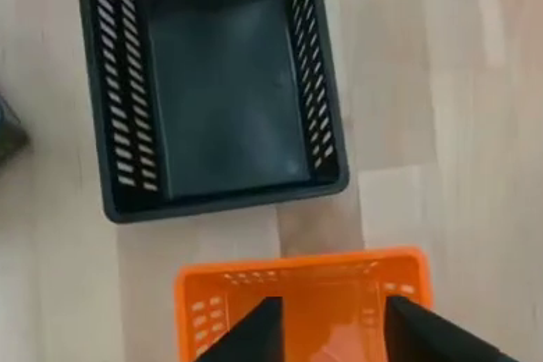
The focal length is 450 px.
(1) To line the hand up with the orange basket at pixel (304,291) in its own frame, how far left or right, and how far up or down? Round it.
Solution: left: 1 cm and down: 6 cm
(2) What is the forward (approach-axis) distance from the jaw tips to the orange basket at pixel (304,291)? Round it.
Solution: 13 cm
